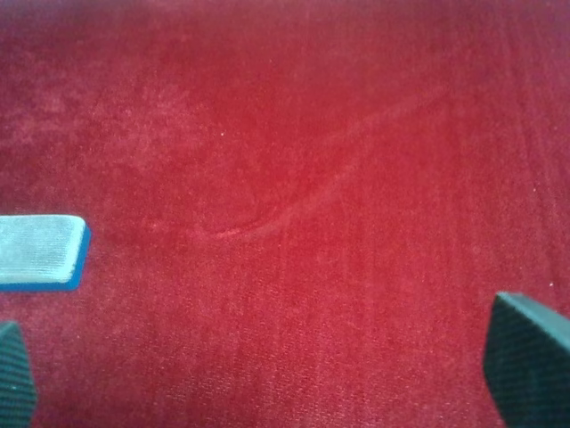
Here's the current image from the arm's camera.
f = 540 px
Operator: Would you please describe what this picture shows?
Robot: A block with a pale top and a blue side lies at the left on a red, velvety cloth, with dark gripper fingers visible at the lower corners.
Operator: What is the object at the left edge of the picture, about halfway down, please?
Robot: A pale-topped block, possibly an eraser
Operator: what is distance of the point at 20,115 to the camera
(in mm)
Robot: About 509 millimeters.
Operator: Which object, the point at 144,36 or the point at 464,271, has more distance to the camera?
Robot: The point at 144,36.
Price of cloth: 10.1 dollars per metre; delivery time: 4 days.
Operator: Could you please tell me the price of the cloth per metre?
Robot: The cloth costs 10.1 dollars per metre.
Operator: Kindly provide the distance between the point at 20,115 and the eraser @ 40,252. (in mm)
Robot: About 174 millimeters.
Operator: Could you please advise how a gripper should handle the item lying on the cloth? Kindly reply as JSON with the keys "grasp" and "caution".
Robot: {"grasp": "Close the fingers gently on its two long sides", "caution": "Avoid pressing down and dragging or bunching up the cloth"}
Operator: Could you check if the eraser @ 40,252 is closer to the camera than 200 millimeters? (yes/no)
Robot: No.
